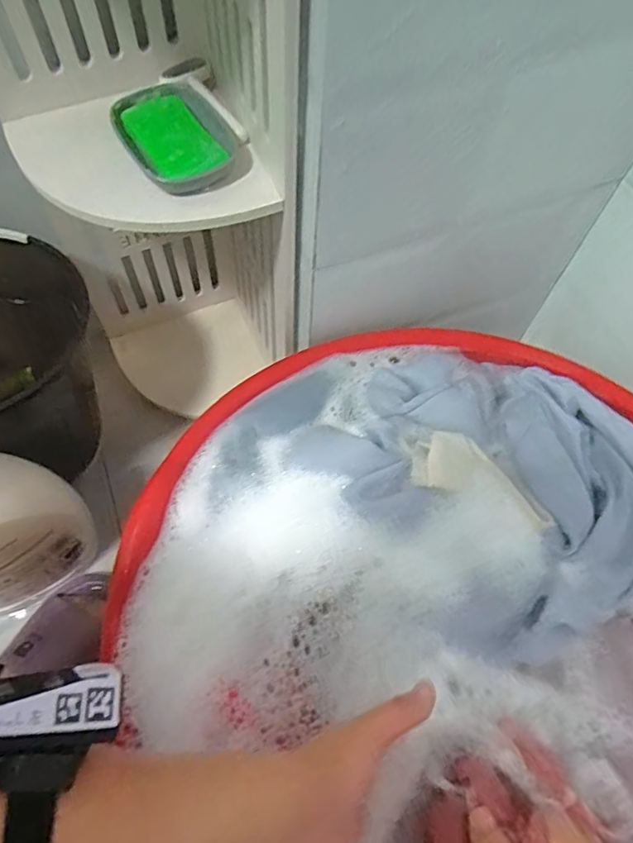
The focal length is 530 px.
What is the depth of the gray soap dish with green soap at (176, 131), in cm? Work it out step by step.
Opposite edges: (140, 90), (214, 186)
Real size ≈ 10.4 cm
Size in pixels = √((214 - 140)² + (186 - 90)²) = 121 px
Depth = focal length · real size / size in pixels = 530 · 10.4 / 121 = 45.6 cm
